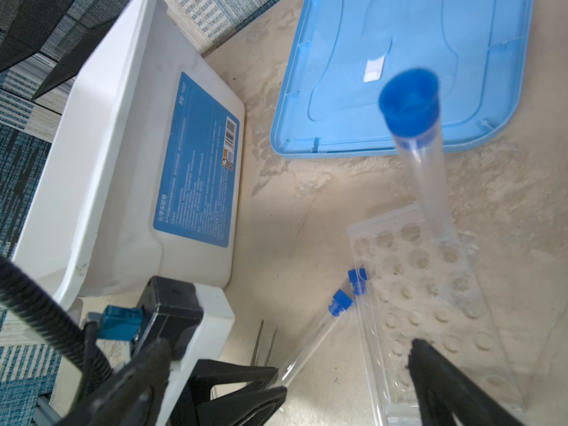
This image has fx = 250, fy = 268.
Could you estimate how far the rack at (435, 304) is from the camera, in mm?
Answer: 192 millimeters
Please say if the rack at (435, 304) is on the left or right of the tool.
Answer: Right
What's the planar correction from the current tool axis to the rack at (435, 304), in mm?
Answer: 115 millimeters to the right, then 56 millimeters down
